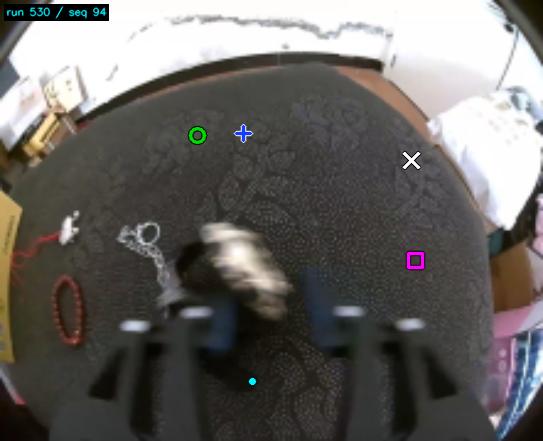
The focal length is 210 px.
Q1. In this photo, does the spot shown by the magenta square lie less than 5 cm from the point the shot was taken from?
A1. No

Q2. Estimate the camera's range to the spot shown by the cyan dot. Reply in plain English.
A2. From where the picture was taken, the spot shown by the cyan dot is about 9.6 cm away.

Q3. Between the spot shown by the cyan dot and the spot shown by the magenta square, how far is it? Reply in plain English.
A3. The Euclidean distance from the spot shown by the magenta square to the spot shown by the cyan dot measures 13.7 cm.

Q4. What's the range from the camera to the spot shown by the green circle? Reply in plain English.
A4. The spot shown by the green circle appears at a camera distance of 18.4 cm.

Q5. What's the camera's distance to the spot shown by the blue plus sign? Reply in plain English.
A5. From the lens, the spot shown by the blue plus sign is about 18.1 cm away.

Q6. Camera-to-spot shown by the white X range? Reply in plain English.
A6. The depth of the spot shown by the white X is 16.4 cm.

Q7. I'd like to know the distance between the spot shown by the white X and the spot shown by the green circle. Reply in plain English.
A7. The real-world distance between the spot shown by the white X and the spot shown by the green circle is approximately 21.4 cm.

